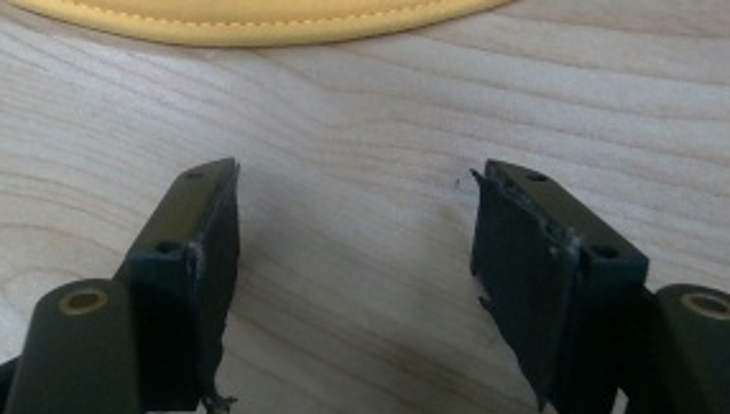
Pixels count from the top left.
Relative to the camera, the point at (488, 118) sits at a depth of 4.8 inches.
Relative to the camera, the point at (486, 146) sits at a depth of 4.8 inches.
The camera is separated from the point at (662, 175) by 4.8 inches.
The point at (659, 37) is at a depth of 5.2 inches.
